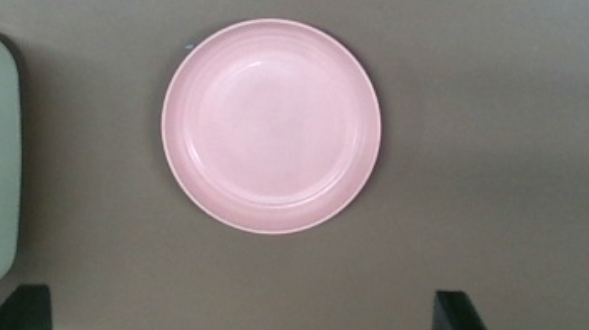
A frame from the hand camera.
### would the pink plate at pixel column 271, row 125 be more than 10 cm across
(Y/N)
Y

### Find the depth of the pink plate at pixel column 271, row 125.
0.607 m

